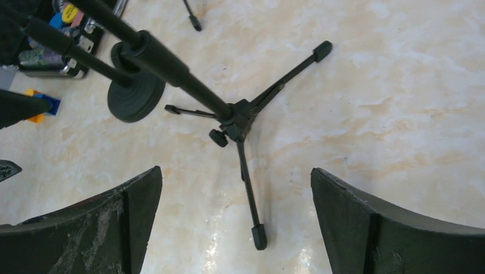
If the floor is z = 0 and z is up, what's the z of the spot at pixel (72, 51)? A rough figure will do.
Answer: 0.11 m
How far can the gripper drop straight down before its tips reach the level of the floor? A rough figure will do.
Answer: 0.11 m
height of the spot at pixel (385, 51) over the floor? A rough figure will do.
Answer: 0.00 m
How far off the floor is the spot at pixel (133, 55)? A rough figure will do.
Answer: 0.16 m
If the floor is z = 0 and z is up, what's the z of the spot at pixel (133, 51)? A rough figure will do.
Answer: 0.16 m
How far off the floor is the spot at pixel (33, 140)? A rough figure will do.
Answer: 0.00 m
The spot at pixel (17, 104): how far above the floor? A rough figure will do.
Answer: 0.13 m
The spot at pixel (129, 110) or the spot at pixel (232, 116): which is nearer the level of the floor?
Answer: the spot at pixel (129, 110)
